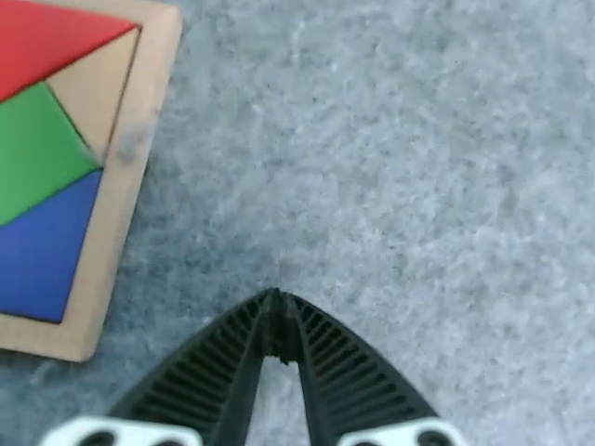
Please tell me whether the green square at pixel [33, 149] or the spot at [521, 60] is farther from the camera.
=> The spot at [521, 60].
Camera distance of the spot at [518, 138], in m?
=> 0.148 metres.
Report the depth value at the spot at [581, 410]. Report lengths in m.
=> 0.135 metres.
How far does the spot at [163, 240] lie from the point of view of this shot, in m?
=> 0.138 metres.
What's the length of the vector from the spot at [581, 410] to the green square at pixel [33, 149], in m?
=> 0.193 metres.
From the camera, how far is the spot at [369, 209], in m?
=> 0.142 metres.
